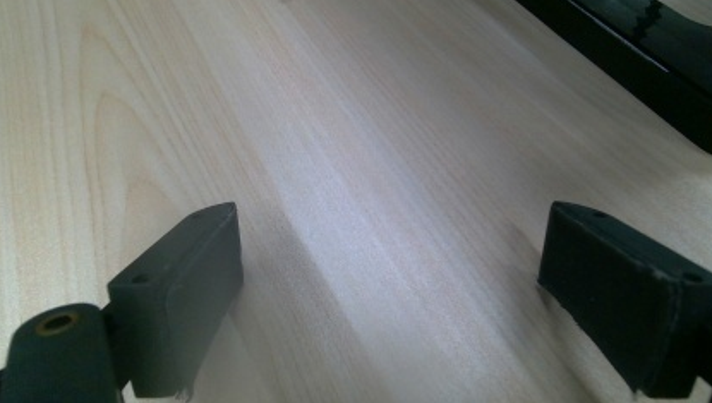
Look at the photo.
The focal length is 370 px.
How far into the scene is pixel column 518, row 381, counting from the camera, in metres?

Approximately 0.087 metres

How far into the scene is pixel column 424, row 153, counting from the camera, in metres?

Approximately 0.120 metres

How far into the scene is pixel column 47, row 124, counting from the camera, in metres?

Approximately 0.130 metres

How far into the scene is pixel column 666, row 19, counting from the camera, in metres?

Approximately 0.128 metres

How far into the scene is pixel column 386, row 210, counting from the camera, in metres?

Approximately 0.110 metres

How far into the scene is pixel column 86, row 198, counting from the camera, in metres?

Approximately 0.115 metres

